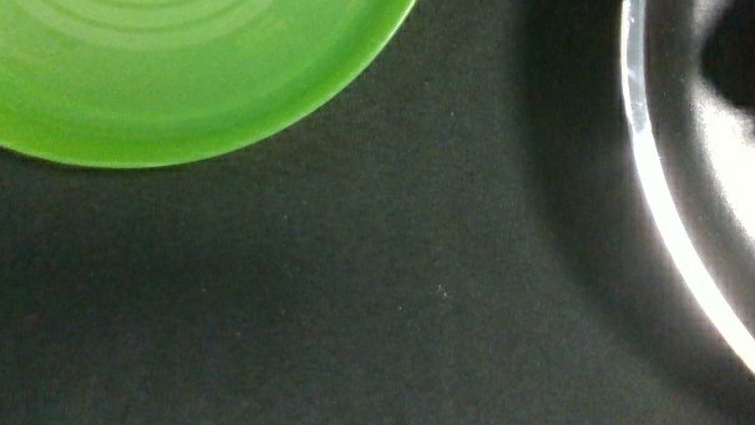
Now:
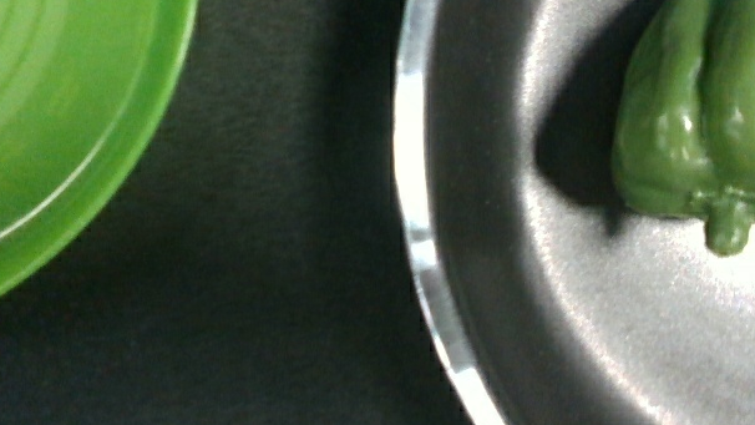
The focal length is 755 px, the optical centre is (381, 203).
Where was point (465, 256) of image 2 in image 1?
[659, 124]
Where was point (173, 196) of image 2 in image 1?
[397, 75]
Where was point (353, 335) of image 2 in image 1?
[535, 201]
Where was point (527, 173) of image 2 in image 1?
[695, 77]
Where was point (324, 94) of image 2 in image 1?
[527, 0]
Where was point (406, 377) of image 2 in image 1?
[577, 238]
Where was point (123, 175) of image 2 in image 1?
[379, 44]
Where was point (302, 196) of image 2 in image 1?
[502, 83]
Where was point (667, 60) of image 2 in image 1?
out of view
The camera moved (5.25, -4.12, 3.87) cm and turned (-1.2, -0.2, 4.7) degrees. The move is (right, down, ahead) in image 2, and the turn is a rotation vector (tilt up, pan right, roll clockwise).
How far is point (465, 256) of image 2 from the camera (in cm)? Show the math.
In image 1: (659, 124)
Lens distortion: small
Without the rotation = (659, 124) rotated by (1.2, 0.2, -4.7) degrees = (655, 85)
Disparity in x = 655 - 465 = 190 px
Pixels from centre = 655 - 381 = 274 px
Depth = (focal length × move right - pixels from centre × move ahead) / disparity = (755 × 5.25 - 274 × 3.87) / 190 = (3963.75 - 1060.38) / 190 = 2903.37 / 190 = 15.3 cm
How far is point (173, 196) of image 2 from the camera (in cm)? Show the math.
In image 1: (397, 75)
Lens distortion: small
Without the rotation = (397, 75) rotated by (1.2, 0.2, -4.7) degrees = (388, 58)
Disparity in x = 388 - 173 = 215 px
Pixels from centre = 388 - 381 = 7 px
Depth = (focal length × move right - pixels from centre × move ahead) / disparity = (755 × 5.25 - 7 × 3.87) / 215 = (3963.75 - 27.09) / 215 = 3936.66 / 215 = 18.3 cm
